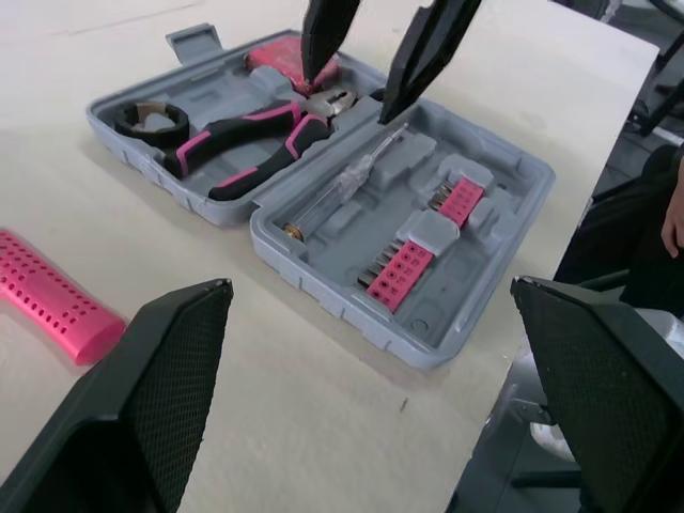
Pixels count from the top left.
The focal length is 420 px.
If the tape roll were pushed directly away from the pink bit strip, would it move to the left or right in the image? Left
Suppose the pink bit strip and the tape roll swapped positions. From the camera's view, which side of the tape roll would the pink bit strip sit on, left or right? Left
